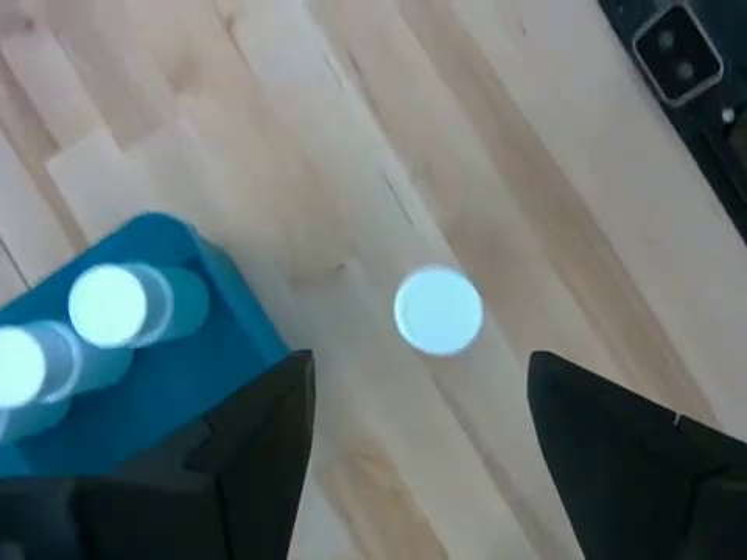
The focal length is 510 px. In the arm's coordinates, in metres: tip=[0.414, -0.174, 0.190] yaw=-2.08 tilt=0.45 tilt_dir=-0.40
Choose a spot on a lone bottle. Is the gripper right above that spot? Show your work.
Lone bottle: pixel (438, 311)
Where the gripper would land: (414, 350)
Error right in the image ≈ 0.009 m
Error up in the image ≈ 0.019 m
Image right, in the arm's axes = (cos(yaw), sin(yaw)) = (cos(-2.08), sin(-2.08)) = (-0.487, -0.873)
Image up, in the arm's axes = (-sin(yaw), cos(yaw)) = (0.873, -0.487)
Move = error right × image right + error up × image up = 0.009 × (-0.487, -0.873) + 0.019 × (0.873, -0.487) = (0.012, -0.017) m
New position = tip + move = (0.414, -0.174) + (0.012, -0.017) = (0.426, -0.191) m
Length of the move = √(0.012² + (-0.017)²) = 0.021 m
Lined up (within 0.02 m)? 0.021 ≥ 0.02, so no
